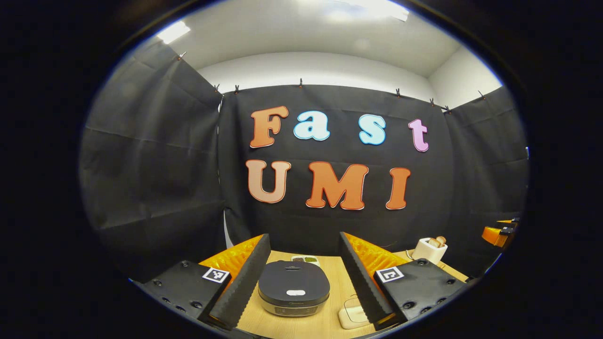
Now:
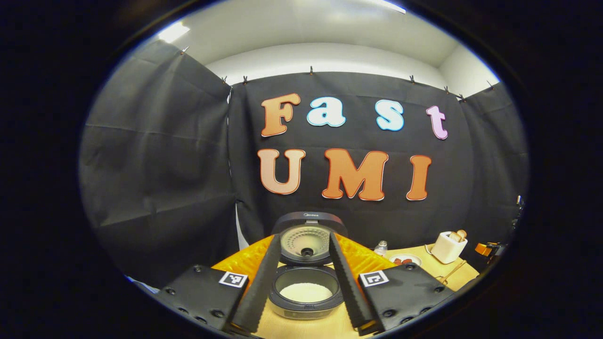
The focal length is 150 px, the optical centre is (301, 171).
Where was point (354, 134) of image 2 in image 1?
[337, 148]
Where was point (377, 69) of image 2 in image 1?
[364, 83]
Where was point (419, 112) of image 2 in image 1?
[401, 126]
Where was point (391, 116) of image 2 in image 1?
[373, 130]
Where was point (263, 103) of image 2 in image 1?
[252, 115]
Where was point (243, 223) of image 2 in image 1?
[231, 229]
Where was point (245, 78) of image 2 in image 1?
[236, 87]
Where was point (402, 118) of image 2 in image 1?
[383, 132]
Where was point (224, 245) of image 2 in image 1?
[213, 249]
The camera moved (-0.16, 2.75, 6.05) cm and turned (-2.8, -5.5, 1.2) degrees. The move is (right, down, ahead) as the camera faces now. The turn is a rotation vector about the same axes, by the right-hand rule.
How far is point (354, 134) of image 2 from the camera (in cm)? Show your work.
In image 1: (337, 148)
Lens distortion: too large to triangulate
Estimated depth: about 79.6 cm
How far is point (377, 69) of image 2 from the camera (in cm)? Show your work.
In image 1: (364, 83)
Lens distortion: too large to triangulate
Estimated depth: about 72.0 cm
